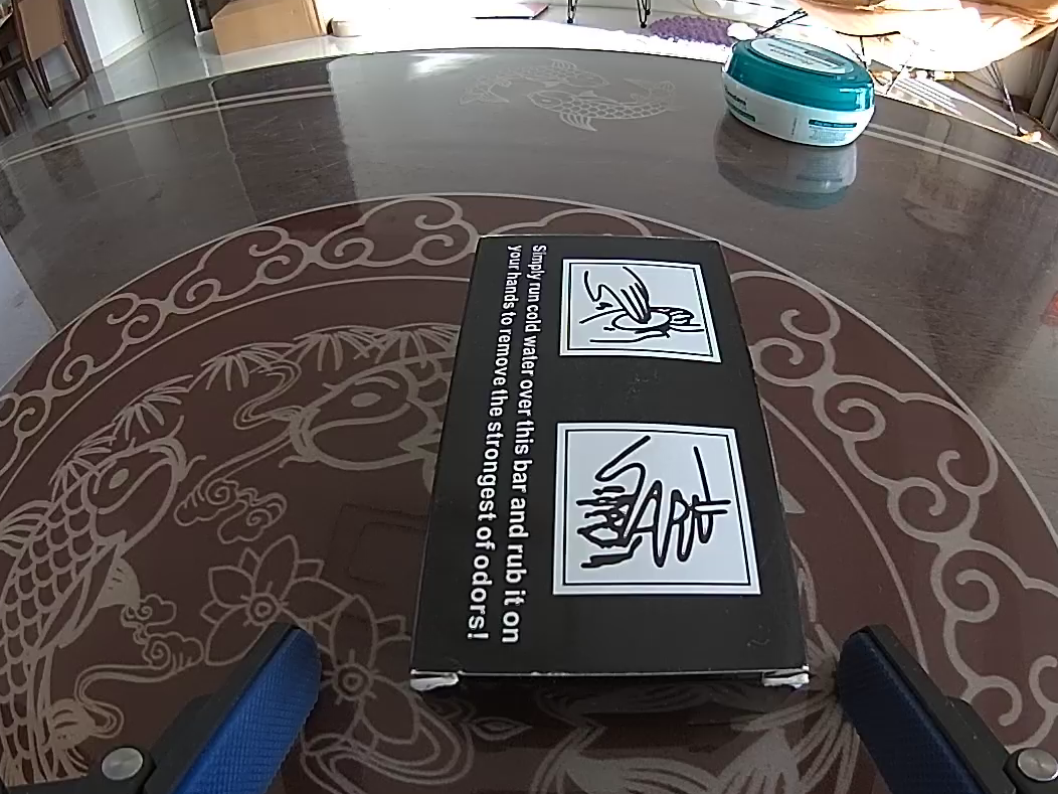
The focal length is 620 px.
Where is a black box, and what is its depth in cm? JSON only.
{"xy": [604, 457], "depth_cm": 10.1}
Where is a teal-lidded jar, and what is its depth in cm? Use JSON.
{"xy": [801, 90], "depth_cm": 22.4}
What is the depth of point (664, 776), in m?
0.102
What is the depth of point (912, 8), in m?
1.019
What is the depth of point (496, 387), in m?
0.111
